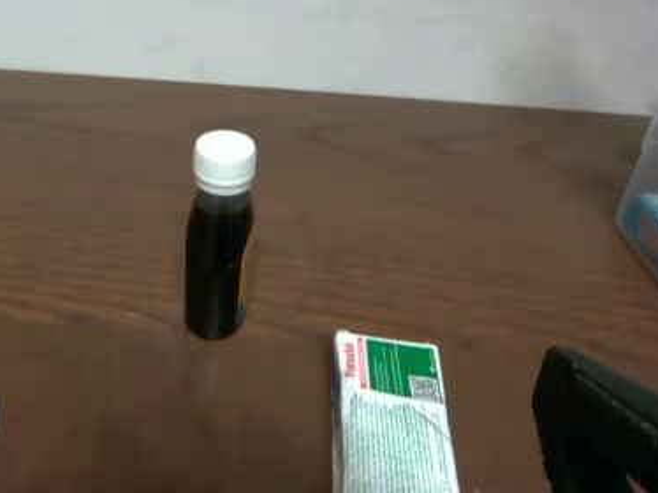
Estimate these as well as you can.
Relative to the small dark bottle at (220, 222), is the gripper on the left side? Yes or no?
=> no
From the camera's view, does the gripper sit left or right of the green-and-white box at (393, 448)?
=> left
